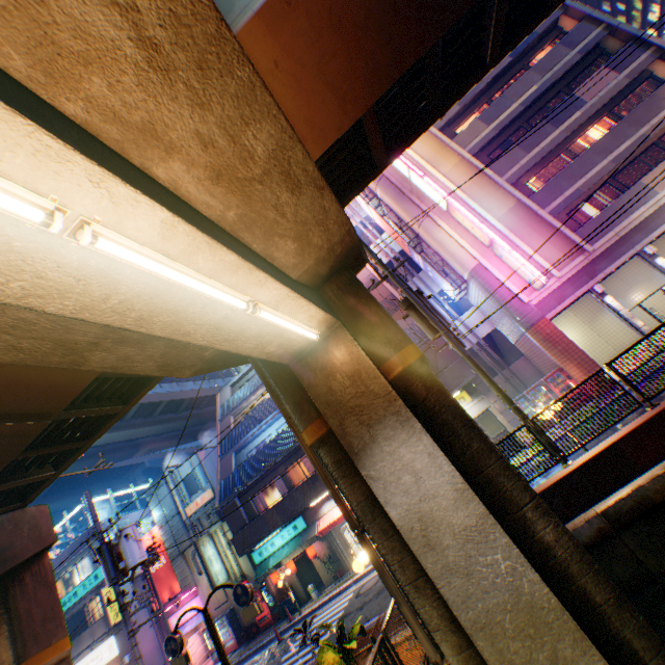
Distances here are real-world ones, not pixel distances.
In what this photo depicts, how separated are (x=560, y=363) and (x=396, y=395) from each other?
15.2 meters

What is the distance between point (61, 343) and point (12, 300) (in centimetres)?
163

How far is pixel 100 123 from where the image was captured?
110 inches

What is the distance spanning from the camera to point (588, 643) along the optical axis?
4.86 metres

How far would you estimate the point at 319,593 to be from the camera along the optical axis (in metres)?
19.0

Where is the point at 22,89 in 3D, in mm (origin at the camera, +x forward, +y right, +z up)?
(2303, -2148, 1680)

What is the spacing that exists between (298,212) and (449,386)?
15361mm

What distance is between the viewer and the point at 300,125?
189 inches

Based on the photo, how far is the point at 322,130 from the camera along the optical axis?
5.09 metres

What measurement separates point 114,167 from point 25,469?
12261mm

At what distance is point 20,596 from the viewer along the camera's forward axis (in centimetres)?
1018

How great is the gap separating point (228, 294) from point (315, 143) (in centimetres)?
280

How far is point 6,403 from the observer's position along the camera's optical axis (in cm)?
559

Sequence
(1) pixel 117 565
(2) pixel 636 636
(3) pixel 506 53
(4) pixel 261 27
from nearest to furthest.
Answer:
(4) pixel 261 27 < (2) pixel 636 636 < (3) pixel 506 53 < (1) pixel 117 565

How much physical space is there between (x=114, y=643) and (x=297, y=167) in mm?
34682

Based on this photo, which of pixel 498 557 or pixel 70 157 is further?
pixel 498 557

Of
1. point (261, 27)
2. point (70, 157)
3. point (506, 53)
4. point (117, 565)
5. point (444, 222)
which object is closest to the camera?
point (70, 157)

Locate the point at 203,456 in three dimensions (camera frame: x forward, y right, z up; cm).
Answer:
(2634, -1025, -984)

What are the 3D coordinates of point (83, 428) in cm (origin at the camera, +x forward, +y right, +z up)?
(1034, -774, -299)

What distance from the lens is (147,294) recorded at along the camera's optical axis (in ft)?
12.0

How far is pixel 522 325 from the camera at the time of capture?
18312 mm

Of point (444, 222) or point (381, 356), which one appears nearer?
point (381, 356)

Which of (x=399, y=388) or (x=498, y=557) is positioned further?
(x=399, y=388)
